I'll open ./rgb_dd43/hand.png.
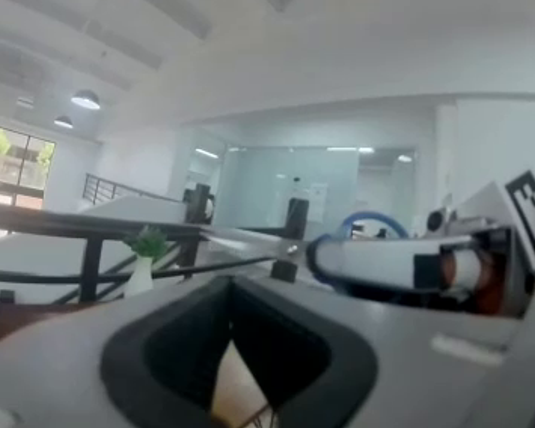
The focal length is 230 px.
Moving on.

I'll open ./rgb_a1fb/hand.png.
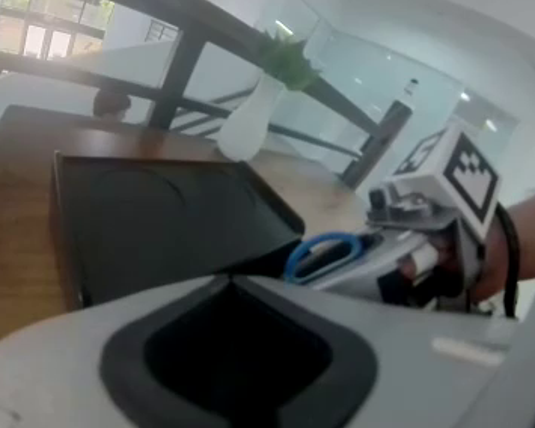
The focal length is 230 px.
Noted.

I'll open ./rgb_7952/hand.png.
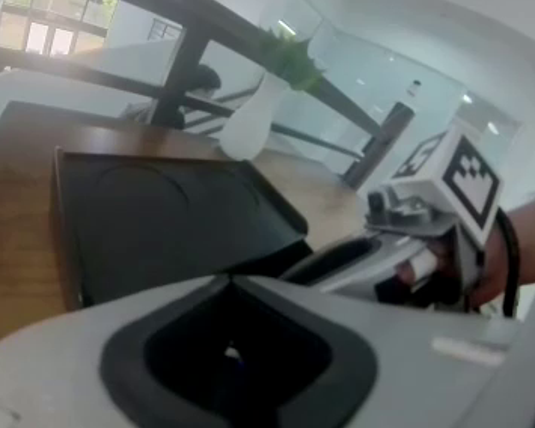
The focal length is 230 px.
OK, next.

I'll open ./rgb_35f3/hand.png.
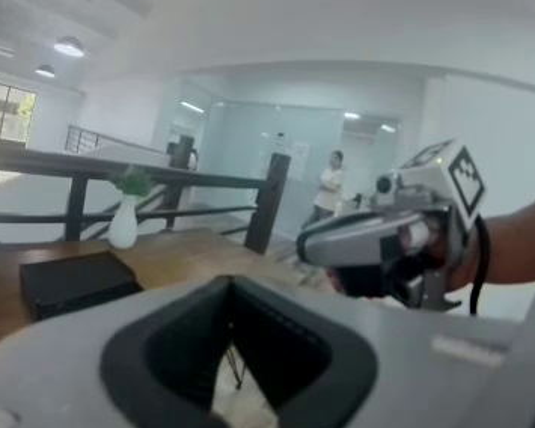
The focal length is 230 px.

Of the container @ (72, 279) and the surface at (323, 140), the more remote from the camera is the surface at (323, 140).
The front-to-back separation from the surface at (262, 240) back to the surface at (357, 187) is 1.9 m.
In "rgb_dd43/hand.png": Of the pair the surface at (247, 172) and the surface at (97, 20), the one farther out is the surface at (247, 172).
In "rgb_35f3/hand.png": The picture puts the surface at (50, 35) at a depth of 2.7 m.
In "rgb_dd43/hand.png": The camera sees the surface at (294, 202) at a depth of 2.1 m.
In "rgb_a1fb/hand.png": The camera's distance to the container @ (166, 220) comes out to 0.2 m.
